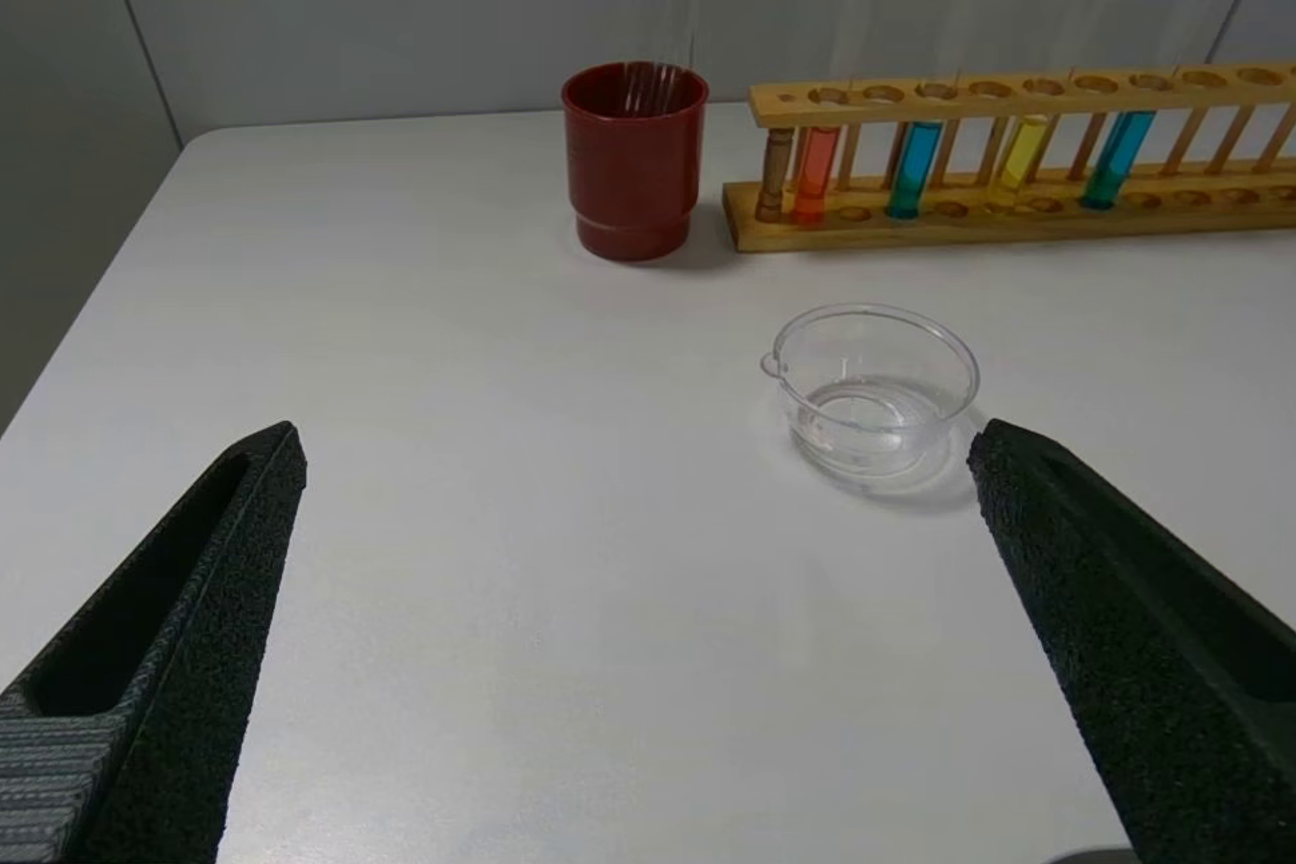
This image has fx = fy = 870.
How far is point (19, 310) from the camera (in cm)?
84.9
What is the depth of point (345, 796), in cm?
29.1
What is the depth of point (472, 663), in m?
0.325
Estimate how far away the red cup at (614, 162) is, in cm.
48.5
